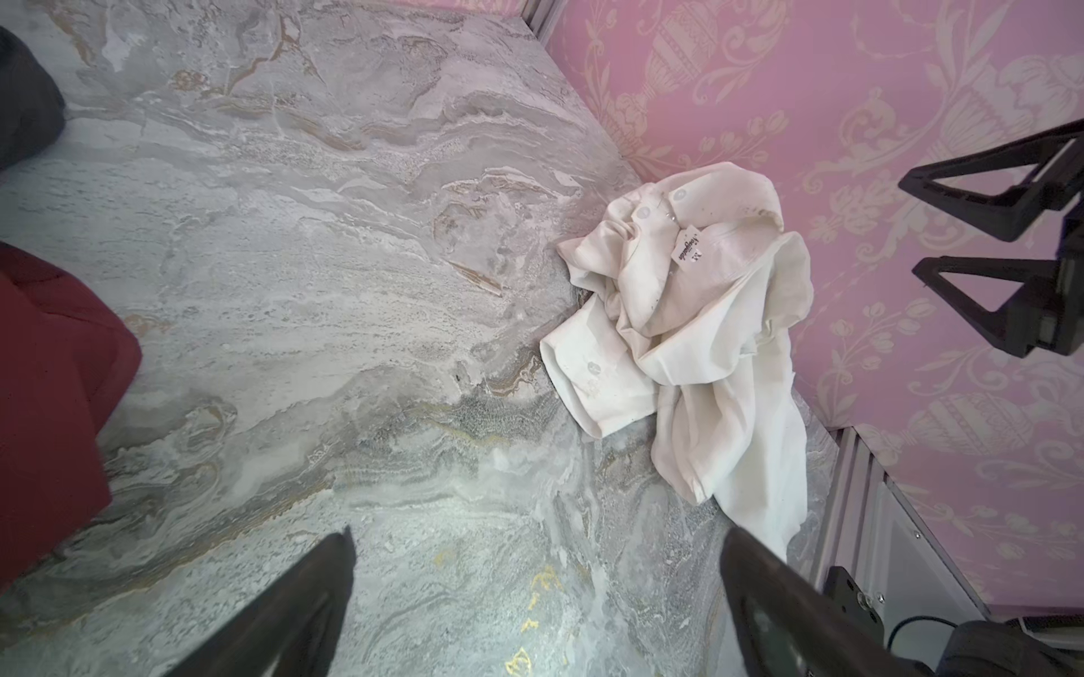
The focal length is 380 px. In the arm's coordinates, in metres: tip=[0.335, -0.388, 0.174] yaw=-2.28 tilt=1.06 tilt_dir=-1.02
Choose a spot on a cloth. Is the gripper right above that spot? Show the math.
Cloth: at (703, 351)
Where the gripper would land: (398, 560)
Error right in the picture ≈ 0.199 m
Error up in the picture ≈ 0.135 m
Picture right, in the arm's axes = (cos(yaw), sin(yaw)) = (cos(-2.28), sin(-2.28)) = (-0.651, -0.759)
Picture up, in the arm's axes = (-sin(yaw), cos(yaw)) = (0.759, -0.651)
Move = error right * picture right + error up * picture up = 0.199 * (-0.651, -0.759) + 0.135 * (0.759, -0.651) = (-0.027, -0.239) m
New position = tip + move = (0.335, -0.388) + (-0.027, -0.239) = (0.308, -0.627) m
Distance to move = sqrt((-0.027)^2 + (-0.239)^2) = 0.241 m
Lined up (within 0.02 m)? 0.241 >= 0.02, so no
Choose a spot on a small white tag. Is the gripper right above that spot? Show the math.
Small white tag: at (687, 249)
Where the gripper would land: (398, 560)
Error right in the picture ≈ 0.189 m
Error up in the picture ≈ 0.220 m
Picture right, in the arm's axes = (cos(yaw), sin(yaw)) = (cos(-2.28), sin(-2.28)) = (-0.651, -0.759)
Picture up, in the arm's axes = (-sin(yaw), cos(yaw)) = (0.759, -0.651)
Move = error right * picture right + error up * picture up = 0.189 * (-0.651, -0.759) + 0.220 * (0.759, -0.651) = (0.044, -0.287) m
New position = tip + move = (0.335, -0.388) + (0.044, -0.287) = (0.379, -0.675) m
Distance to move = sqrt(0.044^2 + (-0.287)^2) = 0.290 m
Lined up (within 0.02 m)? 0.290 >= 0.02, so no
